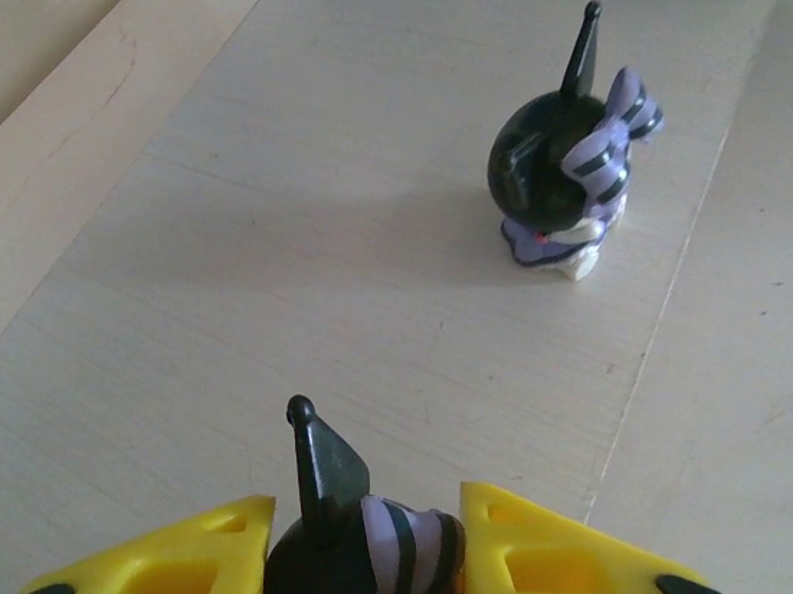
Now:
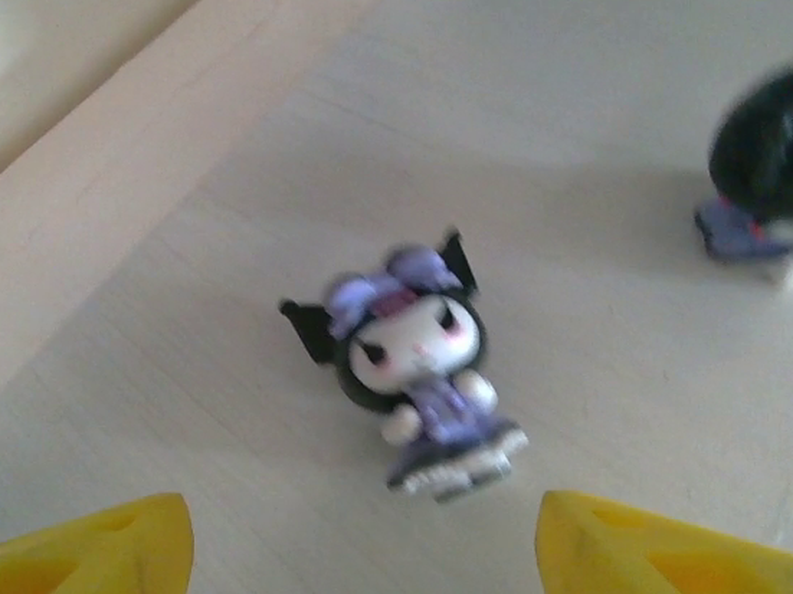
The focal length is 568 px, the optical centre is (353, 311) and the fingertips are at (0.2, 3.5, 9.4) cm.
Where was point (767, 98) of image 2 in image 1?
[513, 132]
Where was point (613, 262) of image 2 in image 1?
[439, 280]
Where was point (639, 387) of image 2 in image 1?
[470, 390]
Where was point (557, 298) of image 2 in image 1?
[396, 320]
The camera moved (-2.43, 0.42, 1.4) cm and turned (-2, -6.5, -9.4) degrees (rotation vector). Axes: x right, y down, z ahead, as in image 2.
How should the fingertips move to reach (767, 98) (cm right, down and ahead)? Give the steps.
Match in image 1: (513, 132)
Lens distortion: small
Corrected for the turn = (513, 132) rotated by (2, 6.5, 9.4) degrees = (618, 137)
Shift in x = 618 - 767 = -149 px
Pixels from centre = 618 - 353 = 265 px
Depth = (focal length · move right - pixels from centre · move ahead) / shift = (568 · (-2.43) - 265 · 1.4) / (-149) = (-1380.24 - 371) / (-149) = -1751.24 / (-149) = 11.8 cm
Right of the camera ≈ 8.8 cm
Down from the camera ≈ -4.4 cm
Offset = (right, down, depth) - fingertips = (8.8, -4.4, 11.8) - (0.2, 3.5, 9.4) = (8.6, -7.9, 2.4) cm
Between the fingers? no
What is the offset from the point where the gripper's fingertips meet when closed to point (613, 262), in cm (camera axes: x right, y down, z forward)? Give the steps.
Match in image 1: (439, 280)
Lens distortion: small
Corrected for the turn = (439, 280) rotated by (2, 6.5, 9.4) degrees = (512, 279)
Shift in x = 512 - 613 = -101 px
Pixels from centre = 512 - 353 = 159 px
Depth = (focal length · move right - pixels from centre · move ahead) / shift = (568 · (-2.43) - 159 · 1.4) / (-101) = (-1380.24 - 222.6) / (-101) = -1602.84 / (-101) = 15.9 cm
Right of the camera = (x - centre x) · depth / focal length = (613 - 353) · 15.9 / 568 = 7.3 cm
Down from the camera = (y - centre y) · depth / focal length = (262 - 311) · 15.9 / 568 = -1.4 cm
Offset = (right, down, depth) - fingertips = (7.3, -1.4, 15.9) - (0.2, 3.5, 9.4) = (7.1, -4.9, 6.5) cm
Between the fingers? no
